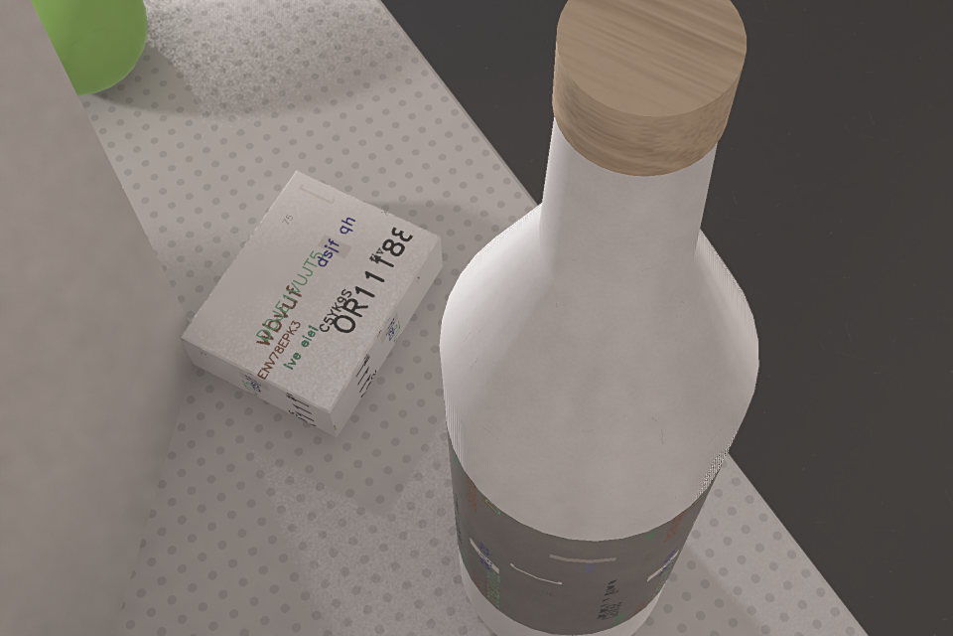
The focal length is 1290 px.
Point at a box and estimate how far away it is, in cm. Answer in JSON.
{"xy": [315, 302], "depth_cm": 49.1}
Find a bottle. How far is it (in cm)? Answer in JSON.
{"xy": [602, 333], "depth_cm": 25.9}
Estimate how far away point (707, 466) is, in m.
0.299
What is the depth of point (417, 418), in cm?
49.8
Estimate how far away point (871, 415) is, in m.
1.292
